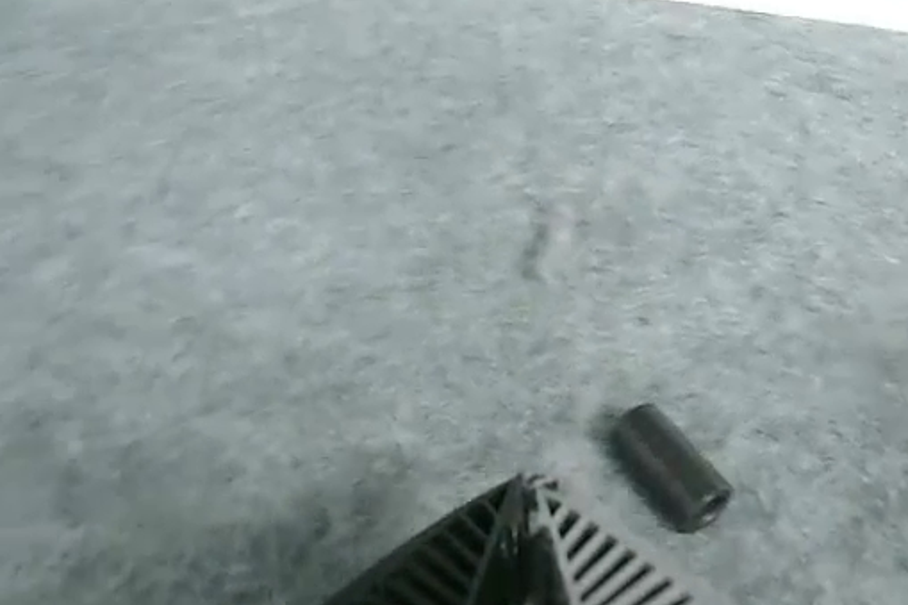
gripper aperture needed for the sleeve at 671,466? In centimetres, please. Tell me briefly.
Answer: To fit around the sleeve at 671,466, the fingers should spread 2 centimetres.
